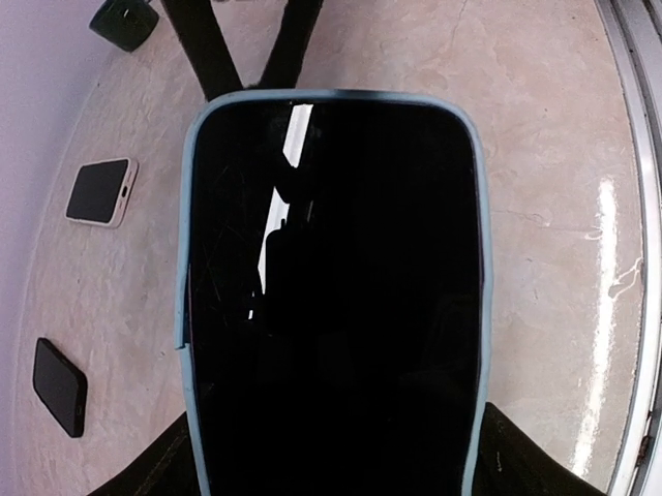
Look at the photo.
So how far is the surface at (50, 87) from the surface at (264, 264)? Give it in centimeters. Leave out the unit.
66.9
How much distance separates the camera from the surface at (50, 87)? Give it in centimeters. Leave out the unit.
45.7
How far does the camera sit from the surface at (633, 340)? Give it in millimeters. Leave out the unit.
126
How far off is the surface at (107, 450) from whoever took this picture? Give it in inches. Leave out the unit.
10.3
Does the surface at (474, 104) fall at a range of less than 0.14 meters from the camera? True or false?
false
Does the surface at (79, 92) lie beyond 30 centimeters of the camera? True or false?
true
